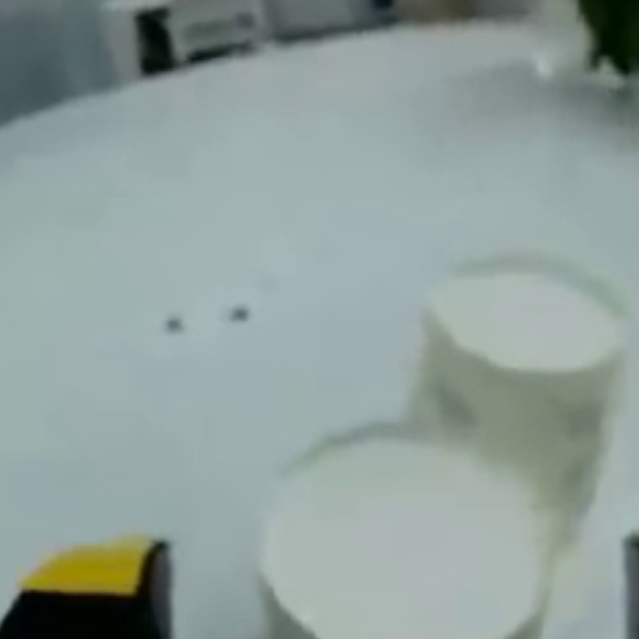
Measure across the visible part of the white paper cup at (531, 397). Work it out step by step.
Physical size ~ 5.2 cm
Edges: (417, 380), (615, 410)
Size in the image = sqrt((615 - 417)**2 + (410 - 380)**2) = 200 px
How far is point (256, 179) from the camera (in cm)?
43.0
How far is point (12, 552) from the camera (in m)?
0.17
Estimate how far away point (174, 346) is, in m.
0.27
